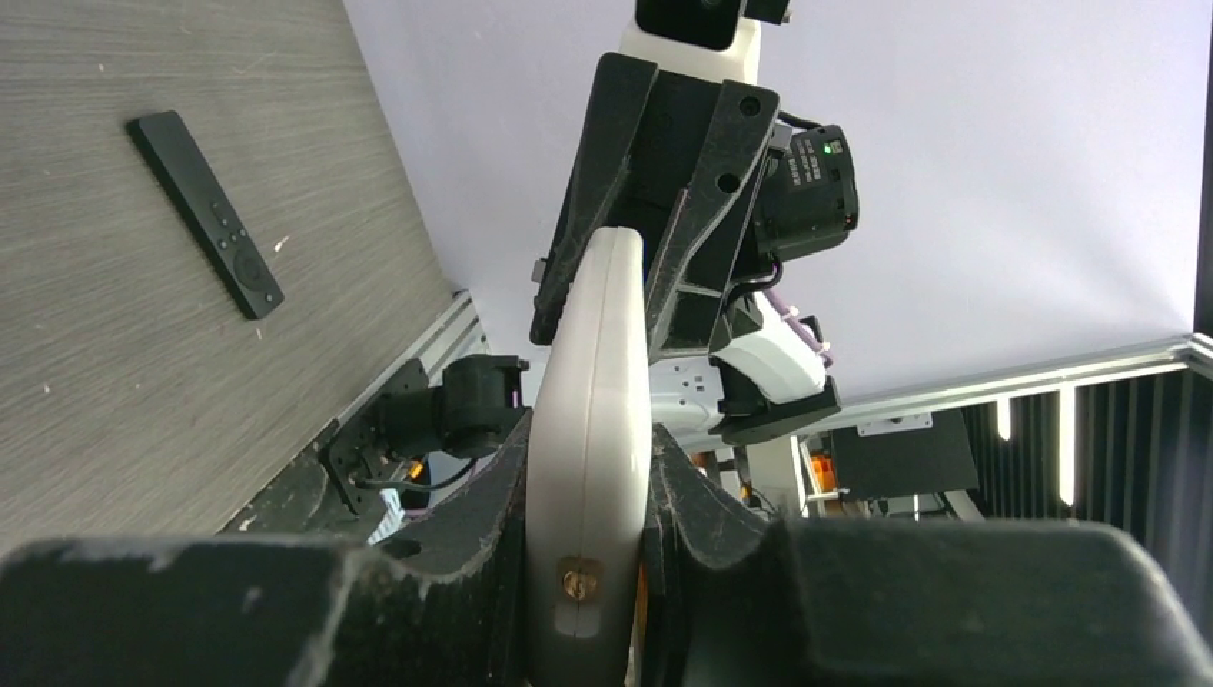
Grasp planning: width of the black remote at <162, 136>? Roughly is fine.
4 cm
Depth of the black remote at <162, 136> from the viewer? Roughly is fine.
41 cm
